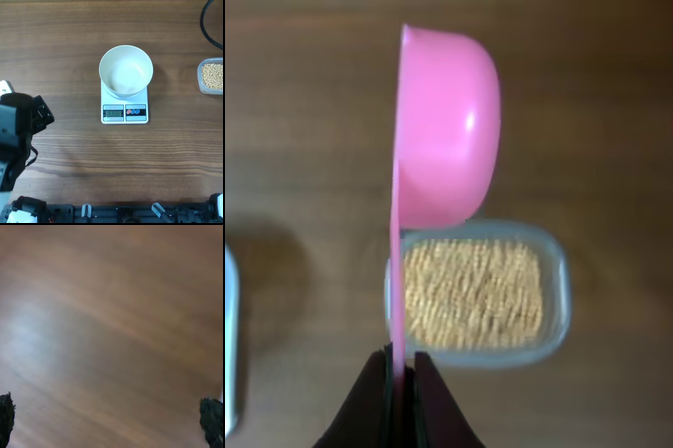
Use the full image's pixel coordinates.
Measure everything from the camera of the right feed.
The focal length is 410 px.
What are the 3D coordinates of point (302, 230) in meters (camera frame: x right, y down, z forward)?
(-0.162, 0.008, 0.430)

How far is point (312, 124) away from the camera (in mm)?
456

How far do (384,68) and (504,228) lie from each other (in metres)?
0.249

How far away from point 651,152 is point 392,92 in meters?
0.303

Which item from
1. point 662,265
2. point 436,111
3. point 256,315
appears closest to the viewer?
point 436,111

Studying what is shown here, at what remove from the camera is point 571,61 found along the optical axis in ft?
1.632

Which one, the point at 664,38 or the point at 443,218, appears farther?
the point at 664,38

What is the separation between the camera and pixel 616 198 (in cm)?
46.7

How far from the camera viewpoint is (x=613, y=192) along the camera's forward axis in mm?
468

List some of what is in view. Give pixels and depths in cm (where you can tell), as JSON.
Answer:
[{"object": "clear container", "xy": [554, 292]}, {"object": "pink scoop", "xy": [445, 124], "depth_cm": 10.9}]

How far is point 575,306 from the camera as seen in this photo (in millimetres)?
439

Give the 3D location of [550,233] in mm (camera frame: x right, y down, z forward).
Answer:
(108, 10, 453)

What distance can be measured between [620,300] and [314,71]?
431mm

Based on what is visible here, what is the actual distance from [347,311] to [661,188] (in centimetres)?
36.9

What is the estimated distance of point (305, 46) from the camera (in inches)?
18.69

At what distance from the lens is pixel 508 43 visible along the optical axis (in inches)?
19.53

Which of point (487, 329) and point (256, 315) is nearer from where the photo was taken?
point (487, 329)

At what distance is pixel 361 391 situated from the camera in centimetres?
7.1
